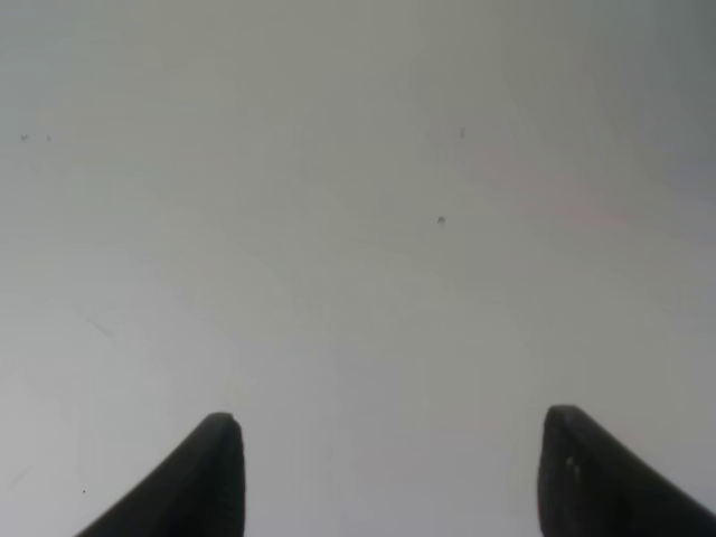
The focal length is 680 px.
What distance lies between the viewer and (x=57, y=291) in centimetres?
25.5

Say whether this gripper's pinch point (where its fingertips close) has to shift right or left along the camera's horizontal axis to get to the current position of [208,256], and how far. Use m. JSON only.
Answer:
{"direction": "left", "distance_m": 0.060}

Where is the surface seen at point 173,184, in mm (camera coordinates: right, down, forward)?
(-68, -32, 245)

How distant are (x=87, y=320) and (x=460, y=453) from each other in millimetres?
149

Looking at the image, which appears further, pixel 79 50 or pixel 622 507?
pixel 79 50

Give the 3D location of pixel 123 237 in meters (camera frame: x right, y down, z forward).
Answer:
(-0.088, -0.013, 0.250)

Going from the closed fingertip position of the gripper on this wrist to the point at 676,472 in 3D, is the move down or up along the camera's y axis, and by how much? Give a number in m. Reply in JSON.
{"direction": "down", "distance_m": 0.043}

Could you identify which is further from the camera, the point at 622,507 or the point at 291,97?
the point at 291,97

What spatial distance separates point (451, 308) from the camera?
24.6 centimetres

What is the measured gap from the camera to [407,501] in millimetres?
261

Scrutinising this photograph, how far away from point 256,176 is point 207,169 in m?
0.018

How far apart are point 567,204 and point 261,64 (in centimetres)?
11.6

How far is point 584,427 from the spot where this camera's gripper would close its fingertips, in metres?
0.035

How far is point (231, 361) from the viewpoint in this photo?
0.256m

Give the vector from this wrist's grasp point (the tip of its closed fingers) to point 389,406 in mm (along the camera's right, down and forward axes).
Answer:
(6, 20, 130)

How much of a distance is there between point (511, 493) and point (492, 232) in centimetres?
10.0

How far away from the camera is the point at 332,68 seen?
234 millimetres

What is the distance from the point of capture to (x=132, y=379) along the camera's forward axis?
26.0 centimetres

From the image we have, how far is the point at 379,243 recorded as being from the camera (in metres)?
0.243

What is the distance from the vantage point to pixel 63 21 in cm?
23.8

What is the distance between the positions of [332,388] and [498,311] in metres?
0.068

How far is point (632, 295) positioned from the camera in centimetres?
24.0

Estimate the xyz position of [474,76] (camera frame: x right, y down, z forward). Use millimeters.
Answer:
(37, -66, 231)

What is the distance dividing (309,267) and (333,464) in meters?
0.076
